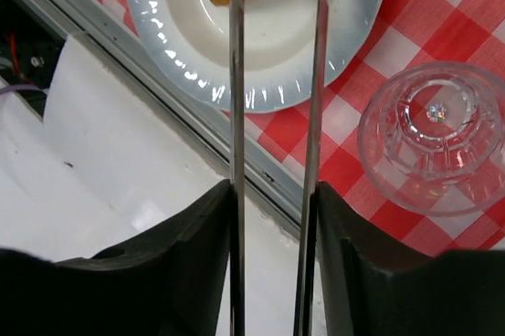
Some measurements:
[request] If the gripper moves 80 millimetres in the direction it points, is it still short of the plate near [171, 35], or not? Return a boolean.
[reply] True
[request] My fingers vs the plate near [171, 35]: how far apart, left to right, in millimetres?
[reply] 90 millimetres left.
